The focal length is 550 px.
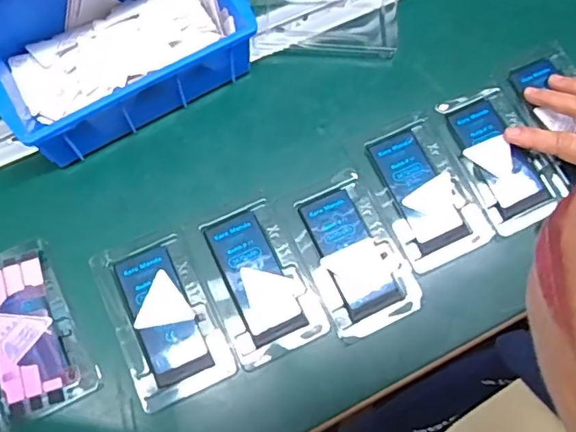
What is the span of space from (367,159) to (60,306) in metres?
0.272

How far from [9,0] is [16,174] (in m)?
0.139

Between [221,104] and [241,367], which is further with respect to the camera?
[221,104]

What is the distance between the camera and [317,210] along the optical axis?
1.474ft

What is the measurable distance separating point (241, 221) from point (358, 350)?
0.136 m

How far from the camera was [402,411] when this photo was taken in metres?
0.305

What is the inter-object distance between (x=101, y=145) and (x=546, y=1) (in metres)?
0.431

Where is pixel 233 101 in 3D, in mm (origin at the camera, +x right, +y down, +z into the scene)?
(-47, -99, 476)

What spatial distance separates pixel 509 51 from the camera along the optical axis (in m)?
0.504

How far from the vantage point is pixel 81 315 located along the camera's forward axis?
420 millimetres

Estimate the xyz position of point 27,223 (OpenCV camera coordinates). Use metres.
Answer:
(-0.206, 0.006, 0.435)

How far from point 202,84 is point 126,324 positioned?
0.666 feet

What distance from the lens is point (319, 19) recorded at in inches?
19.94

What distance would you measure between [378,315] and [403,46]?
0.783 feet

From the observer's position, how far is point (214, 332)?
418 mm

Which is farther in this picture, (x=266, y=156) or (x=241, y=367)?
(x=266, y=156)

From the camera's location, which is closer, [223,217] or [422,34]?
[223,217]

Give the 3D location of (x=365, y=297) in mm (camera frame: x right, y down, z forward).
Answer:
(60, 63, 430)

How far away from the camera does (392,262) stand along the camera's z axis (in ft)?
1.433

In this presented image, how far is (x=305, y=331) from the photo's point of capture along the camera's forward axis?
1.382ft

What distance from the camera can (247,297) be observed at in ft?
1.401
